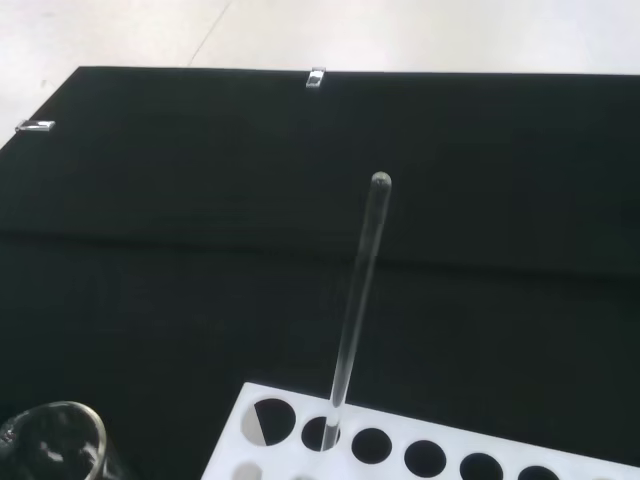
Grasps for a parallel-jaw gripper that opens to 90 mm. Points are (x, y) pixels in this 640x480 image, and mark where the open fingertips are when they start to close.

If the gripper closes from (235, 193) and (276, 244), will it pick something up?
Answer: No

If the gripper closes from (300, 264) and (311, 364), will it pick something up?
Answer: No

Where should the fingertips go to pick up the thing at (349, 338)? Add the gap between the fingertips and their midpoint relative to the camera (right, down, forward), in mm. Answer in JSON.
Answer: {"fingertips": [[345, 214], [404, 269]], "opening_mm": 41, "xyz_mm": [21, 0, 251]}

